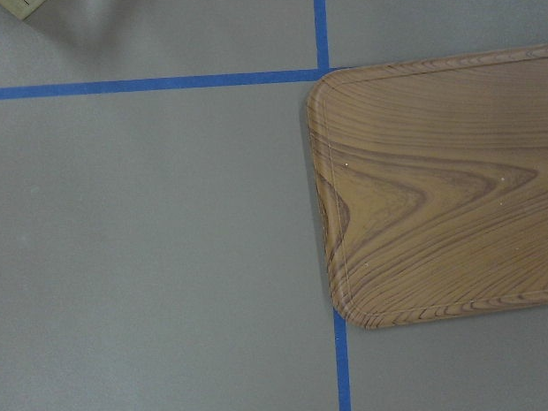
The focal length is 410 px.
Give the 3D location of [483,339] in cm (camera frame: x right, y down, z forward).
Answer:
(17.9, 11.5, 35.0)

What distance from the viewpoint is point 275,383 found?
34.7 centimetres

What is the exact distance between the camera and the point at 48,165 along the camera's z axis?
35.0cm

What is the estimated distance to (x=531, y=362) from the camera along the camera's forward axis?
1.149 ft

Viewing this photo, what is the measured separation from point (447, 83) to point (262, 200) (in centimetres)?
18.3

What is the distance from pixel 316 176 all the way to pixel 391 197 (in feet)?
0.210

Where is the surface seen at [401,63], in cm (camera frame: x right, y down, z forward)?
(10.8, -12.0, 34.8)

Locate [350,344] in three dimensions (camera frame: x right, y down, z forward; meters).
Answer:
(0.065, 0.118, 0.349)

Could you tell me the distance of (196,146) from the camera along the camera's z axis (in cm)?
35.2

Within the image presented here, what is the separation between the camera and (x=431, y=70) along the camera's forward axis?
0.345 metres

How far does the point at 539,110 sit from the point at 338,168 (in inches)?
6.95

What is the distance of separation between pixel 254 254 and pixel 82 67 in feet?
0.715

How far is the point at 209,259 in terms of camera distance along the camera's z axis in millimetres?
350

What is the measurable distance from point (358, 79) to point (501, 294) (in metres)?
0.215

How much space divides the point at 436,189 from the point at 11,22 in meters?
0.389

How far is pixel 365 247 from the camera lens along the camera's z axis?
0.342m

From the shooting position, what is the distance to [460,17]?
1.168 ft

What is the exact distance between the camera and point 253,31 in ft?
1.164
